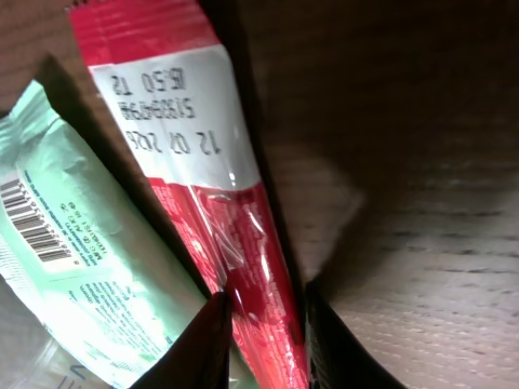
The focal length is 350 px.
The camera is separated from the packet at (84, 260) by 91 mm.
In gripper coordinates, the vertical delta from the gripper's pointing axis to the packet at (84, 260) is 17 mm up.
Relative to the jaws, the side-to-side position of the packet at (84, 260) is 47 mm left.
